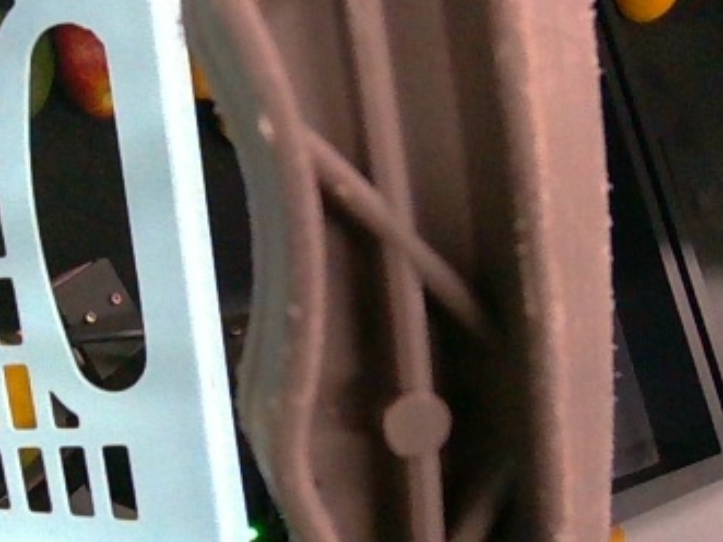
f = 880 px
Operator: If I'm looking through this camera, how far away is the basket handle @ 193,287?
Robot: 22.8 cm
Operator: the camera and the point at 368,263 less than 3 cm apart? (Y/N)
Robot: N
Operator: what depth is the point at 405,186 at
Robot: 6.9 cm
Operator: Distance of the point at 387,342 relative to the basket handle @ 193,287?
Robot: 16.5 cm
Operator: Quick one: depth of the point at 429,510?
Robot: 6.8 cm
